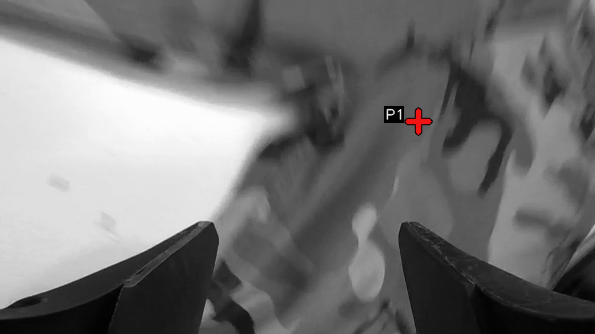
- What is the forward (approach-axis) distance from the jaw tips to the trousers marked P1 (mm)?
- 131 mm
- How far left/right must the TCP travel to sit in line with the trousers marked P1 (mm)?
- right by 76 mm
